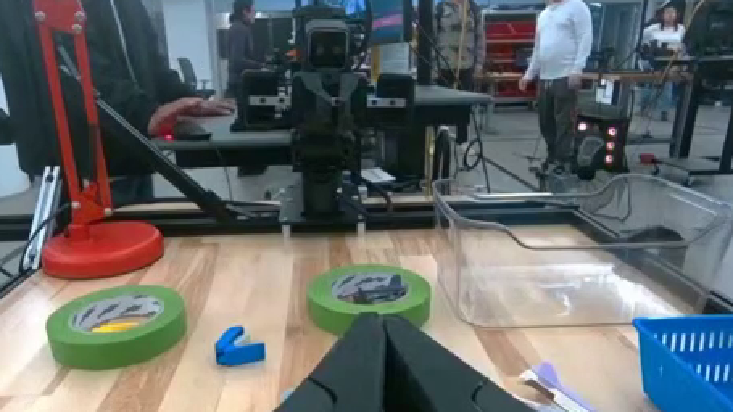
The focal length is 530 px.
Q: As a diptych made by cutting this image in two, which panel omits the green tape roll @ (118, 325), right or left?
a) right
b) left
A: a
Q: Should the camera pan left to bring the green tape roll to the centre of the shot?
a) yes
b) no
A: a
